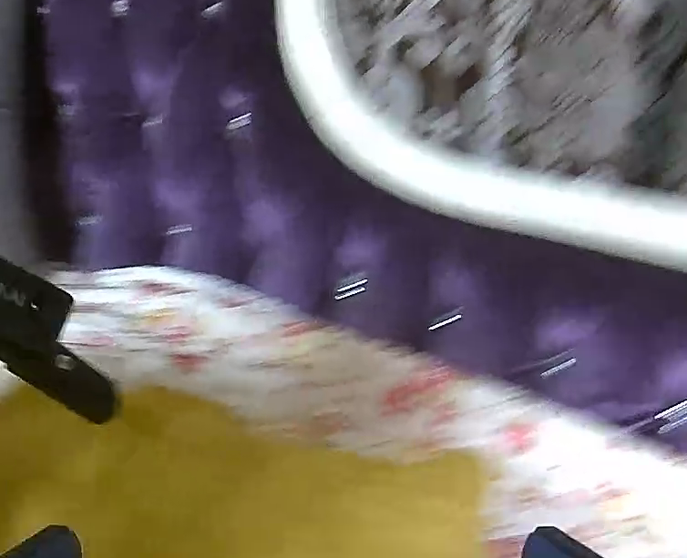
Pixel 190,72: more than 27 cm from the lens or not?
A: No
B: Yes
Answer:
B
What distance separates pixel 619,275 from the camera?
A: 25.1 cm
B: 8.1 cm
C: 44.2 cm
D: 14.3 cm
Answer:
C
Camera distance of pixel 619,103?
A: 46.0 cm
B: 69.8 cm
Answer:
A
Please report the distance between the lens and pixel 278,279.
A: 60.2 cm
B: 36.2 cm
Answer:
A
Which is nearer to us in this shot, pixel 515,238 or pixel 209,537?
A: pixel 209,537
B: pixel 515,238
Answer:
A
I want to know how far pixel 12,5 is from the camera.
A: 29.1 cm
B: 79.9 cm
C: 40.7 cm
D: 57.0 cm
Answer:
D
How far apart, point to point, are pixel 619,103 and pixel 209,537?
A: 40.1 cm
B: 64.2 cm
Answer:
A
